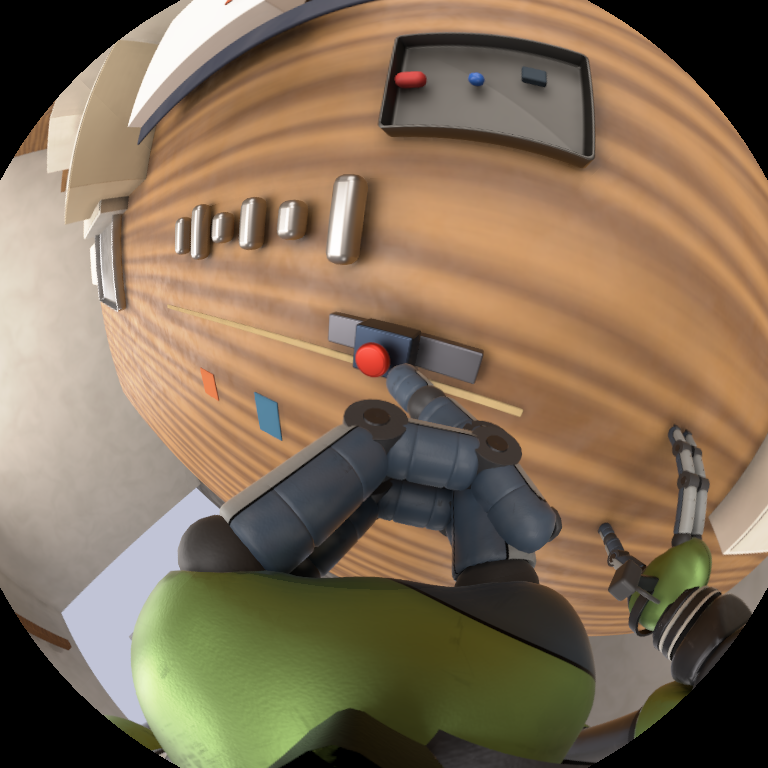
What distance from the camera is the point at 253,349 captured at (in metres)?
0.311

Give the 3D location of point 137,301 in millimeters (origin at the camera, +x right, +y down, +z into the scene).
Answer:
(-663, -222, 457)

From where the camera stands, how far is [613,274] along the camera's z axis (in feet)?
0.427

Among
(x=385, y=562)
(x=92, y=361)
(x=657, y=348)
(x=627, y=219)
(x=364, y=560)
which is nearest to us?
(x=627, y=219)

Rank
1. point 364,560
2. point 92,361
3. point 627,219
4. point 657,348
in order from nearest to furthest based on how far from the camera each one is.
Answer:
1. point 627,219
2. point 657,348
3. point 364,560
4. point 92,361

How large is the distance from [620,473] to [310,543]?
303mm

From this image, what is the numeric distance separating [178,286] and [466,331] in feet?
1.535

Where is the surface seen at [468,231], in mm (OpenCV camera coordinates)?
(63, -114, 166)

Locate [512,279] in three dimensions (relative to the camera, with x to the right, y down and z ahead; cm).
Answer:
(9.6, -7.8, 16.8)

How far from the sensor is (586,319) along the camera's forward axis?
0.154 m

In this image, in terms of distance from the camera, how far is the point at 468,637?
0.021m

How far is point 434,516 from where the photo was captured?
0.241 feet

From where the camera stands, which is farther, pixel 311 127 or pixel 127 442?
pixel 127 442

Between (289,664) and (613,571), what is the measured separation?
1.707 ft

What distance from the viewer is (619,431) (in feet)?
0.561

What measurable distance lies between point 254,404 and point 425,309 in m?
0.291

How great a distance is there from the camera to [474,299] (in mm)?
187

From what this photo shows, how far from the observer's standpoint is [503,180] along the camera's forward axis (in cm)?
13.7

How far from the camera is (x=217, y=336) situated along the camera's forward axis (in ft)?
1.103

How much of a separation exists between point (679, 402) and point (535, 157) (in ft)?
0.811

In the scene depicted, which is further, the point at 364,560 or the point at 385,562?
the point at 364,560

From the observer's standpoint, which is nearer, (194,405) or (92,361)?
(194,405)

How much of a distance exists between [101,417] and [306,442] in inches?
142.43
